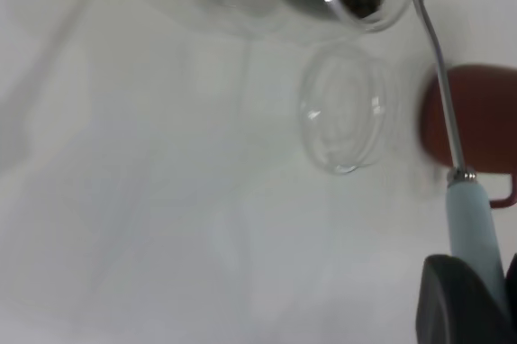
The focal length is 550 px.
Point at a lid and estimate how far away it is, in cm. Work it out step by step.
Location: (340, 119)
Endpoints: (338, 173), (353, 44)
Apparent size = √((353 − 338)² + (173 − 44)²) = 130 px
Real size ≈ 9.1 cm
Distance = focal length × real size / apparent size = 550 × 9.1 / 130 = 38.5 cm
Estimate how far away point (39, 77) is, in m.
0.229
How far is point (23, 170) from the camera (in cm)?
23.1
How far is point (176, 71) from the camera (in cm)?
27.8
